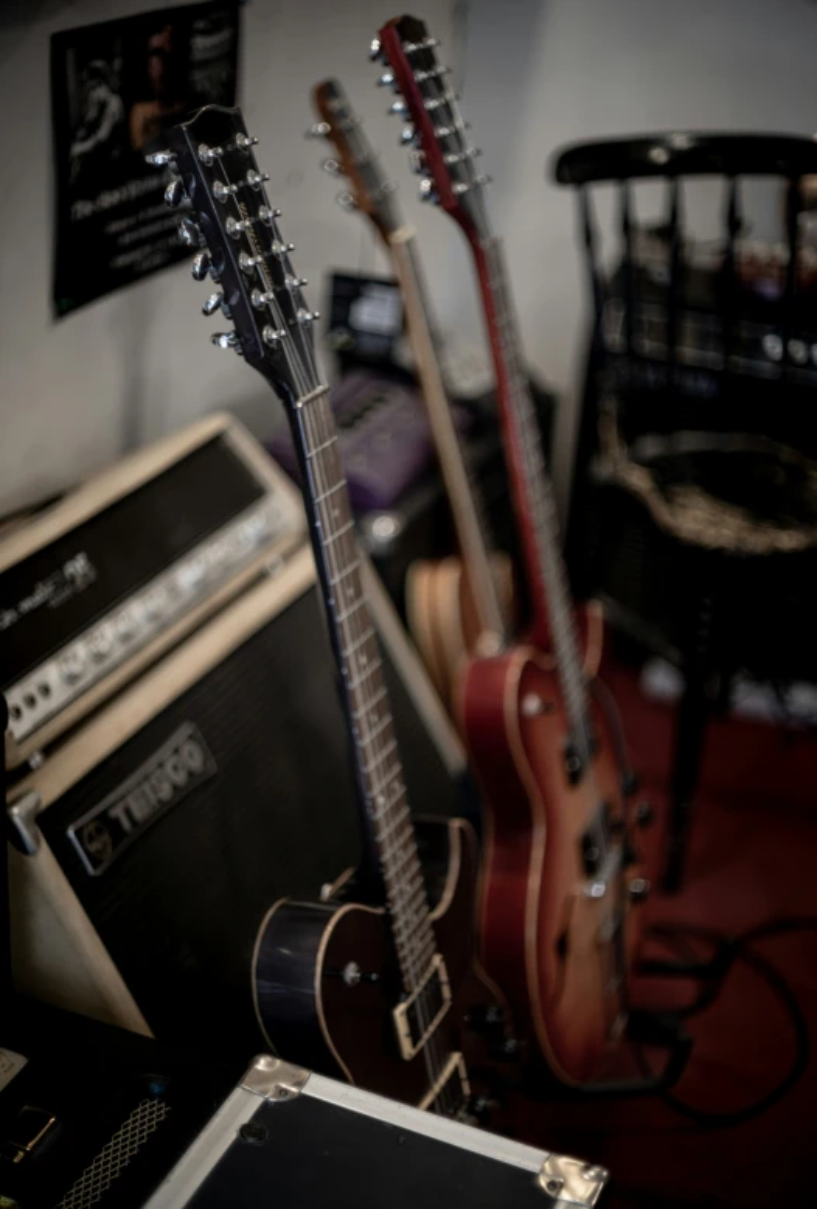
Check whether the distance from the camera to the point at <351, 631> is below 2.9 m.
Yes

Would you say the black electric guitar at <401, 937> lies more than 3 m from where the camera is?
No

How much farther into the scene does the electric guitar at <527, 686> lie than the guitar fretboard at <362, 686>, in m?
About 0.22 m

